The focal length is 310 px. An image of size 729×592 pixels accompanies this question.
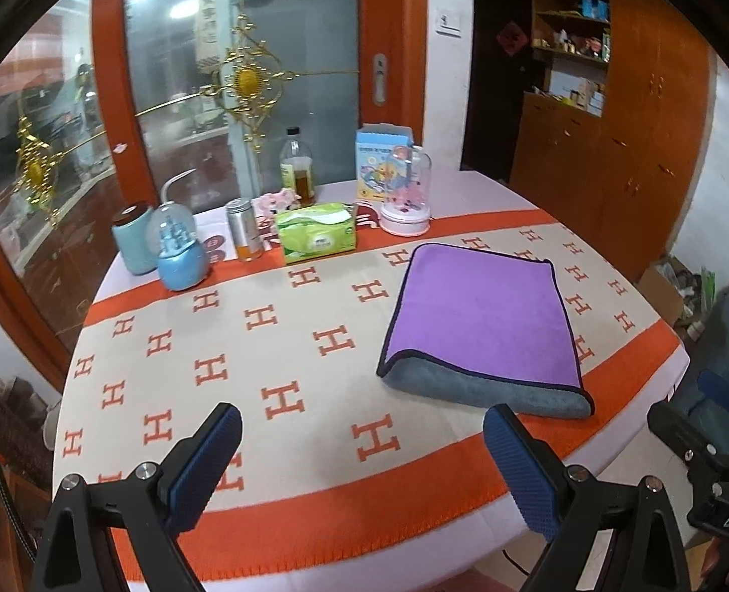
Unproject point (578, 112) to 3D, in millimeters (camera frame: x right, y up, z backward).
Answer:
(1419, 1269, -1421)

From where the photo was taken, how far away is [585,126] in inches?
55.93

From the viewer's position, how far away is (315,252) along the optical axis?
54.4 cm

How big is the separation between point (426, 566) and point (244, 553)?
178 millimetres

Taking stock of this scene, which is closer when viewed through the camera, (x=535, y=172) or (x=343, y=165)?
(x=343, y=165)

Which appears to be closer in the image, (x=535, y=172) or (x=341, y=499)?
(x=341, y=499)

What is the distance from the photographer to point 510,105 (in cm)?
234.8

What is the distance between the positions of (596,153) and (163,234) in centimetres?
224.9

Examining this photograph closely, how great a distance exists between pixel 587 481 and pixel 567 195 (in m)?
2.329

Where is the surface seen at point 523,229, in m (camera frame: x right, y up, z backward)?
(0.388, 0.170, -0.676)

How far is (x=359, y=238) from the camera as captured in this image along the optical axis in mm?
611

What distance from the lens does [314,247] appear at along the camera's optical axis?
0.534 m

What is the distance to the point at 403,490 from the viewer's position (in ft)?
0.872

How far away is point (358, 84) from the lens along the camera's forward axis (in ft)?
2.371

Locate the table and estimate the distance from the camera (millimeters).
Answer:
(311, 493), 262 millimeters

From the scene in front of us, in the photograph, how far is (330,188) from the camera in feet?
2.690

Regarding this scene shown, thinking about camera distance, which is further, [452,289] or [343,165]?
[343,165]

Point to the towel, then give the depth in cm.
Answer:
[481,318], 44.2 cm

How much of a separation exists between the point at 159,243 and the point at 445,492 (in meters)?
0.556
